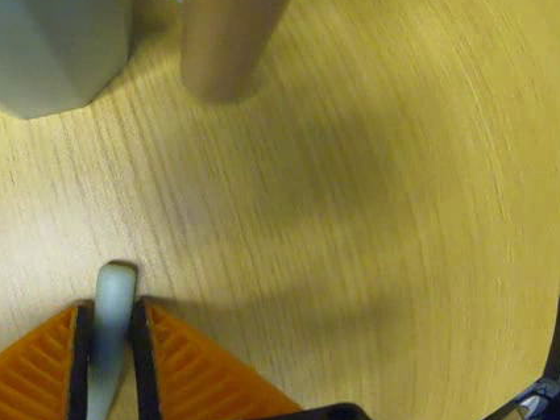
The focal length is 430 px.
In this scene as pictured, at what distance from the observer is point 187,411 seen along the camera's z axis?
0.290 ft

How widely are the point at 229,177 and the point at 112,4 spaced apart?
85mm

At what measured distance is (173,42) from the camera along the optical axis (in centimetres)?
15.1

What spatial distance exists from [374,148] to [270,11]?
11.1cm

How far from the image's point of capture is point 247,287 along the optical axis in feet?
0.538

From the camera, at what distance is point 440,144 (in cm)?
19.4

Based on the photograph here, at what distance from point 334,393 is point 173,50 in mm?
183

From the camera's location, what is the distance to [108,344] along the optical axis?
13.3 centimetres

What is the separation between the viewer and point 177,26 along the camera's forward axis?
15.2cm

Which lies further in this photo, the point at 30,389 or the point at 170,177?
the point at 170,177

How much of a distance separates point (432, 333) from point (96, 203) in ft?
0.573

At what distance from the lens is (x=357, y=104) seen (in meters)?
0.178

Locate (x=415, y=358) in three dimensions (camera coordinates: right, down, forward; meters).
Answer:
(0.076, 0.084, 0.196)

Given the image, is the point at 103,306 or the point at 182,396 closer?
the point at 182,396

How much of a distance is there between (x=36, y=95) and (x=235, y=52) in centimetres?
6.7

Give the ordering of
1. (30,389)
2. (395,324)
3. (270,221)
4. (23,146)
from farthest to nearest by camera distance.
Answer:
1. (395,324)
2. (270,221)
3. (23,146)
4. (30,389)

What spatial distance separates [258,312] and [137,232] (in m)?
0.061

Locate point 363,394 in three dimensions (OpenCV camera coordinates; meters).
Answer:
(0.050, 0.100, 0.187)

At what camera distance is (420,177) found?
19.0cm

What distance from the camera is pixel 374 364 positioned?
187 mm

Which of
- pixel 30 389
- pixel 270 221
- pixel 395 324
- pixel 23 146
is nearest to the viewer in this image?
pixel 30 389

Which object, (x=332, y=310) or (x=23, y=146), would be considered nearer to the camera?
(x=23, y=146)

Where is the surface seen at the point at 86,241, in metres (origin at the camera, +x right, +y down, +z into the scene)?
(-0.070, 0.015, 0.144)
